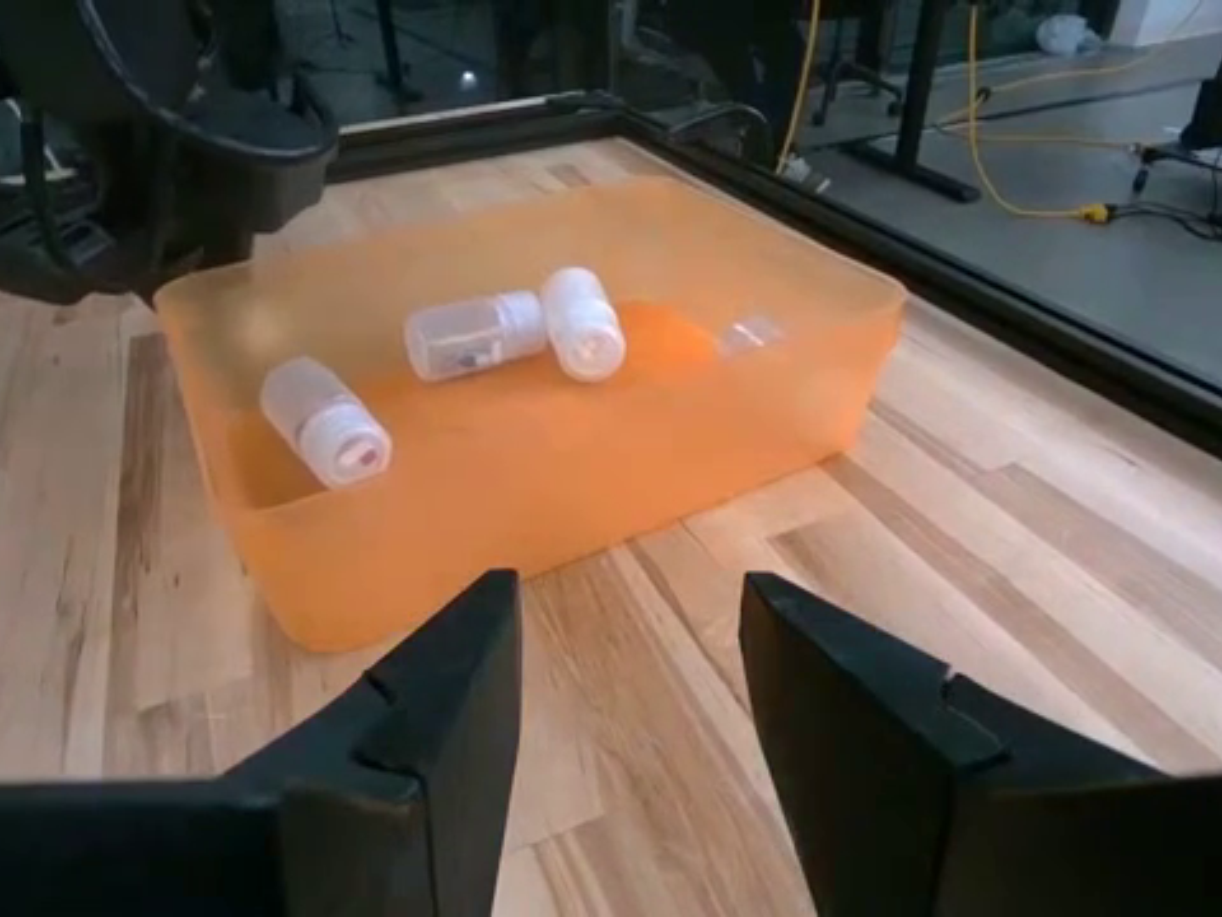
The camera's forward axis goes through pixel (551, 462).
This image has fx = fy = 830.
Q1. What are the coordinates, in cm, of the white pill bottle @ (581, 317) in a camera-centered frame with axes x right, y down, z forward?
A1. (0.8, -6.3, 36.2)

